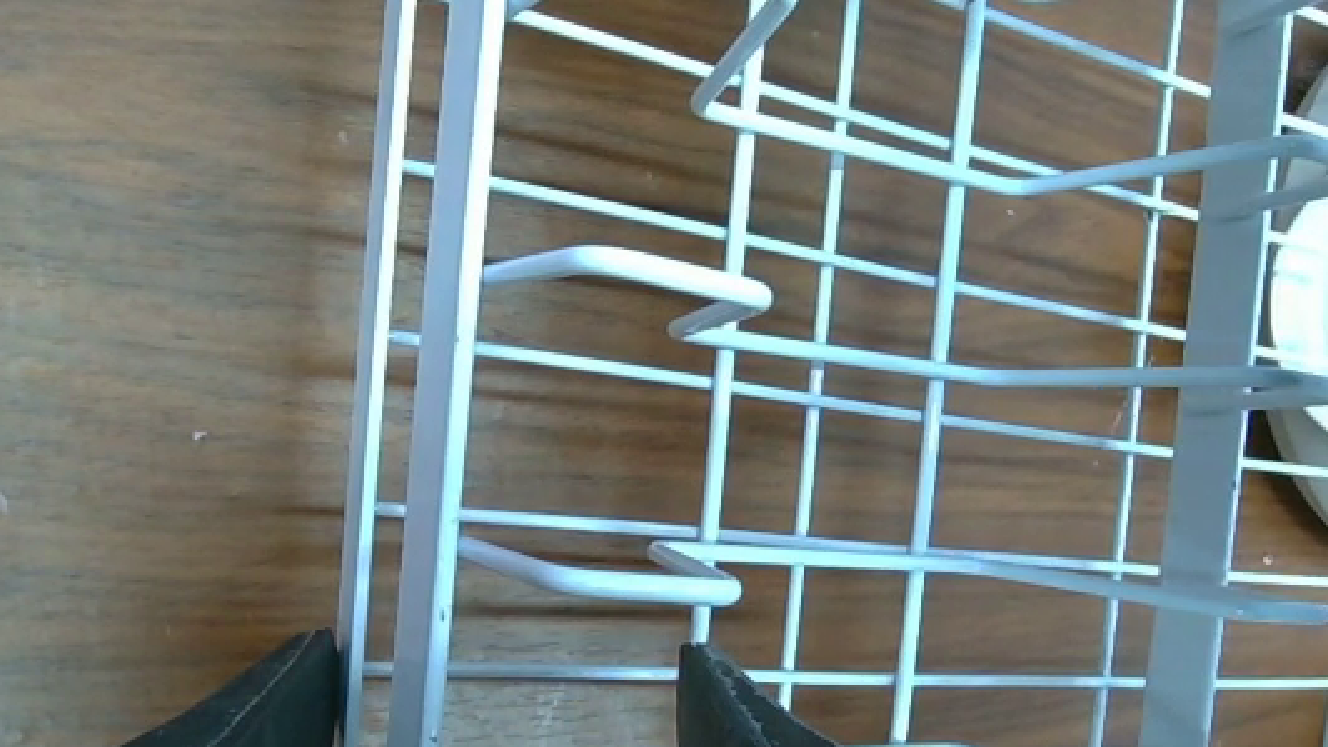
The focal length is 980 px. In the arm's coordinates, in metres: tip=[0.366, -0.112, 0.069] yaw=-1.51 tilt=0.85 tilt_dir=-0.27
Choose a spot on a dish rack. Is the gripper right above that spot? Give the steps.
Dish rack: at (1189, 583)
Spot straight below the gripper: (422, 604)
Gap right in the picture: about 0.151 m
Gap up in the picture: about 0.005 m
Picture right, in the arm's axes = (cos(yaw), sin(yaw)) = (cos(-1.51), sin(-1.51)) = (0.061, -0.998)
Picture up, in the arm's axes = (-sin(yaw), cos(yaw)) = (0.998, 0.061)
Move = gap right * picture right + gap up * picture up = 0.151 * (0.061, -0.998) + 0.005 * (0.998, 0.061) = (0.014, -0.150) m
Goal = tip + move = (0.366, -0.112) + (0.014, -0.150) = (0.380, -0.262) m
Distance to move = sqrt(0.014^2 + (-0.150)^2) = 0.151 m
Lined up (within 0.02 m)? 0.151 >= 0.02, so no
